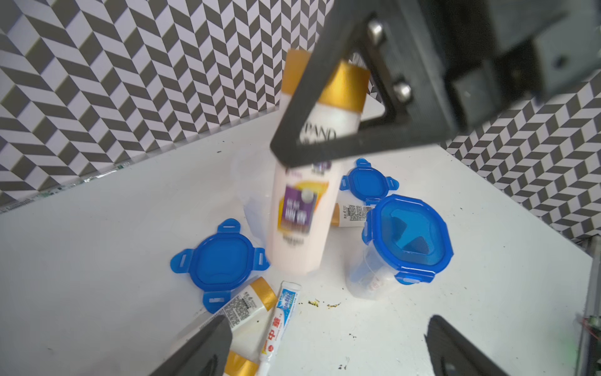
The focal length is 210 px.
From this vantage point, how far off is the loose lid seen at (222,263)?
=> 11.8in or so.
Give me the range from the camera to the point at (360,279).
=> I'd estimate 10.8in.
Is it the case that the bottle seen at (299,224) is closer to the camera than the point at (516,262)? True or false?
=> True.
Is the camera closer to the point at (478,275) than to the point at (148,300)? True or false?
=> False.
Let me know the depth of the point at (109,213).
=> 12.8in or so.
